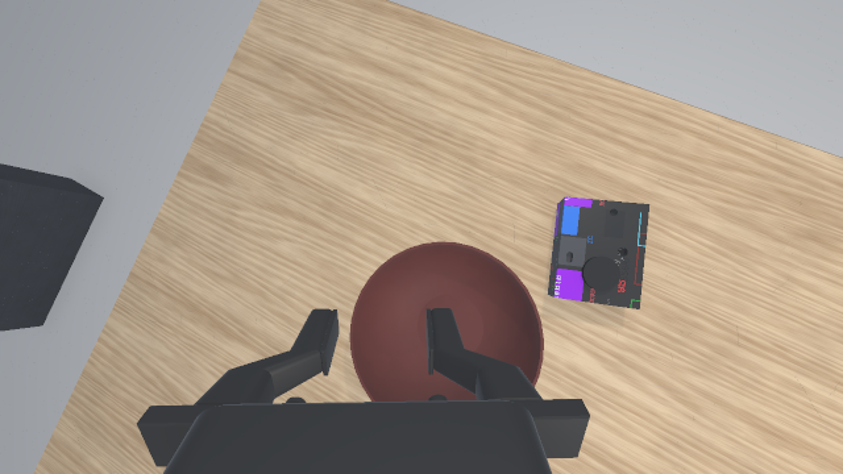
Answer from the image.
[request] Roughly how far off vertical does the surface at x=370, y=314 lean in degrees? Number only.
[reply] 24
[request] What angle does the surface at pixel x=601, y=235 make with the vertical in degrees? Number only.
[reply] 90
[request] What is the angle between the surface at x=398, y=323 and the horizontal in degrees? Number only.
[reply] 37
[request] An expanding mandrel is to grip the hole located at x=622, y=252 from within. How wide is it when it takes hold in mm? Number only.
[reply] 10
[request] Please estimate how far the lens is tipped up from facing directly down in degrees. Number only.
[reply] 12
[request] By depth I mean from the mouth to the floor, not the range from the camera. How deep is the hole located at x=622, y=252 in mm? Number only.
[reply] 11
